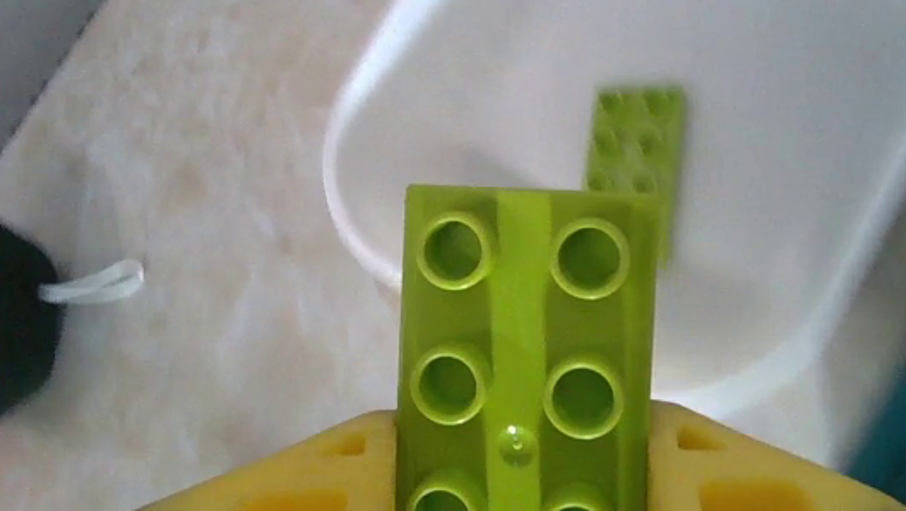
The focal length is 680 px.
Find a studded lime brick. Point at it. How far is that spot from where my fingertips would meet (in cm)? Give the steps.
Where the fingertips would meet: pixel (503, 449), depth ≈ 9.3 cm
Studded lime brick: pixel (523, 417), depth ≈ 8.0 cm
Ahead = object depth - fingertip depth = 8.0 - 9.3 = -1.3 cm
Right of the fingertips ≈ 0.2 cm
Down from the fingertips ≈ -0.9 cm
Distance = √(ahead² + right² + down²) = √((-1.3)² + 0.2² + (-0.9)²) = 1.6 cm
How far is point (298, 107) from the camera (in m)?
0.33
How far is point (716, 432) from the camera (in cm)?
7.8
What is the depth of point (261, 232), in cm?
31.3
